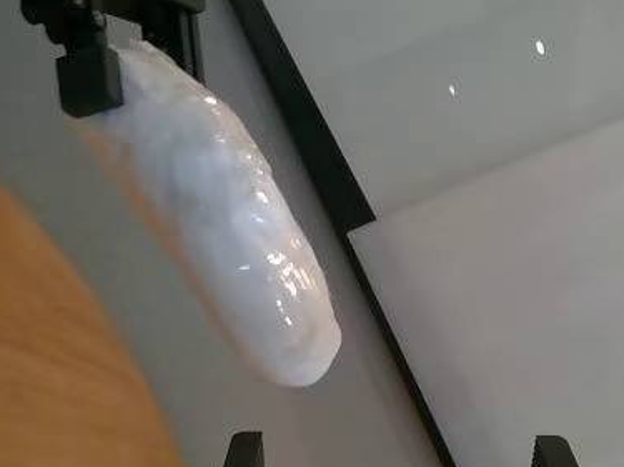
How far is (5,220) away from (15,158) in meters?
0.566

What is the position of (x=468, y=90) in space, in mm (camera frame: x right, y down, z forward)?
(224, -203, 938)

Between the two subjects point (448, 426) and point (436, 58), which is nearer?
point (448, 426)

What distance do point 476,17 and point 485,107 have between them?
19.7cm

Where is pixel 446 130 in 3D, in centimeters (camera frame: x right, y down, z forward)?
(18.6, -14.1, 90.4)

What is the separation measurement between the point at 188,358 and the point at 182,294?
9.6 centimetres

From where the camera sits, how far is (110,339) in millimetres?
621

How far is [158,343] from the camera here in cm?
82.2

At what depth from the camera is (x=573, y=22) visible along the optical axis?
3.162 feet

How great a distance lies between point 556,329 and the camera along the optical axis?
659 mm

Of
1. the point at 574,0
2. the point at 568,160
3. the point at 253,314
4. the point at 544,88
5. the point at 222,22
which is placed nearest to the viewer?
the point at 253,314

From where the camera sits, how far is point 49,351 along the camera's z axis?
49.1 centimetres

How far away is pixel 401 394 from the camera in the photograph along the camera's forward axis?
0.689 metres

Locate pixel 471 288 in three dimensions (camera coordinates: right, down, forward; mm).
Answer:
(178, 61, 718)

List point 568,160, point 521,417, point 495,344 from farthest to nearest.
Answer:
1. point 568,160
2. point 495,344
3. point 521,417

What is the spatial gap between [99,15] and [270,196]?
7.9cm

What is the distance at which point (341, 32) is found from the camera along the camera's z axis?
1091 mm

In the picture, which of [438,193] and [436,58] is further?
[436,58]

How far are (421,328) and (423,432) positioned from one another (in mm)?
114

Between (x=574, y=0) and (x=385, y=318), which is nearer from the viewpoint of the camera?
(x=385, y=318)

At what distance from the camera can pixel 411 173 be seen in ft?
2.879

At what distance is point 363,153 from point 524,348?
0.378 m

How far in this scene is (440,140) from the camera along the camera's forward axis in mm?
898
